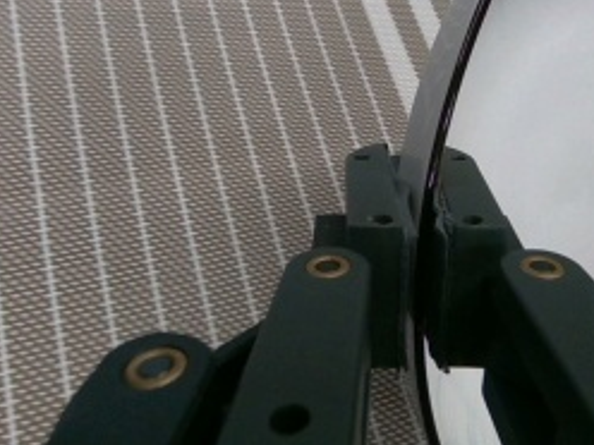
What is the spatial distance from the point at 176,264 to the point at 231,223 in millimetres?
21

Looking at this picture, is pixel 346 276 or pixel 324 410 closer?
pixel 324 410

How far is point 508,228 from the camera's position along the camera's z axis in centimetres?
7.9

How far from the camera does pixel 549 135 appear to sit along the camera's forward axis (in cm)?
15.1

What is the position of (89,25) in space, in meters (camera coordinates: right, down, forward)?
(-0.069, -0.067, 0.183)

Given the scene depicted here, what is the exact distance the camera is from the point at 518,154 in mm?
144

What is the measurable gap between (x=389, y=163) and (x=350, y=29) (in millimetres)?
119

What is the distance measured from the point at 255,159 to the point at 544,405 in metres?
0.130

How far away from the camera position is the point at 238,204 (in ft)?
0.560

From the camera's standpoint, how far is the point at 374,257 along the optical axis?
0.083m

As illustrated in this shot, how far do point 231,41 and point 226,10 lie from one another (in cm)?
1.4

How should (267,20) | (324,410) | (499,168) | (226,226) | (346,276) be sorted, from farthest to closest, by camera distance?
(267,20), (226,226), (499,168), (346,276), (324,410)

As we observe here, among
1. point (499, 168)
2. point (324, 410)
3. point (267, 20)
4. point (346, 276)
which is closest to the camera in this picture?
point (324, 410)

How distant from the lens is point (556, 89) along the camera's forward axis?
0.484 feet

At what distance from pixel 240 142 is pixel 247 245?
0.036 m

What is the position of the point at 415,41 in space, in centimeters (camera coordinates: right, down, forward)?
(5.0, -7.6, 21.0)

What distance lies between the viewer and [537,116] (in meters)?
0.145

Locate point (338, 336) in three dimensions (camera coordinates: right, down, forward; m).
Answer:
(0.005, 0.013, 0.062)

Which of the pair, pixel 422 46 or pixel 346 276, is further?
pixel 422 46

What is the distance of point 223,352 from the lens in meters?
0.070

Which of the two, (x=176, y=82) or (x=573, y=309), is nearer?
(x=573, y=309)

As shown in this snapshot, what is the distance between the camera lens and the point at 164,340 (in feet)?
0.219

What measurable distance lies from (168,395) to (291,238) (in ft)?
0.372
